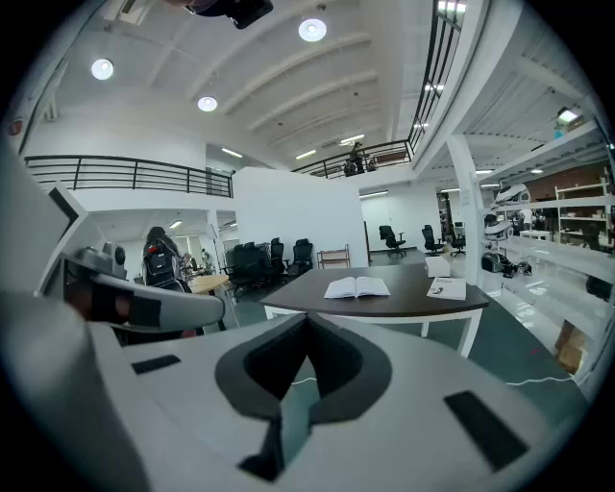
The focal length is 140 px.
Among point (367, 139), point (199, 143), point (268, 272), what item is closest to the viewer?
point (268, 272)

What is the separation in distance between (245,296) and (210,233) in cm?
201.2

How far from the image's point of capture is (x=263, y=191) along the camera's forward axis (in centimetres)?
425.1

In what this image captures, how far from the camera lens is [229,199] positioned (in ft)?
15.296

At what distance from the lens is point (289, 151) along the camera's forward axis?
26.322 feet

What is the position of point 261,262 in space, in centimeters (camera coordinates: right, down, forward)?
(-107.1, 42.2, 335.7)

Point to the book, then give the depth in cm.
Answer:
(357, 285), 89.2 cm

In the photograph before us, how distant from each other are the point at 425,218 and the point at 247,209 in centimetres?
665.5

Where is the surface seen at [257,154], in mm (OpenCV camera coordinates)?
(-2436, -4467, 6226)

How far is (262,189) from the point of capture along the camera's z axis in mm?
4259

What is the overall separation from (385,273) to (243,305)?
263.6 centimetres

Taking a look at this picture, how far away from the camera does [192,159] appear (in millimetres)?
3725

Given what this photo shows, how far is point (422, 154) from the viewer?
268.6 centimetres

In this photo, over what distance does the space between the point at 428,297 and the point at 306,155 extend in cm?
910.5

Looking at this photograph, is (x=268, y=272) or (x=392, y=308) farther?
(x=268, y=272)

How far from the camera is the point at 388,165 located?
431.0cm

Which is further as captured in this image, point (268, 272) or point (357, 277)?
point (268, 272)

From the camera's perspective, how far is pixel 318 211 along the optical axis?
3.615 meters
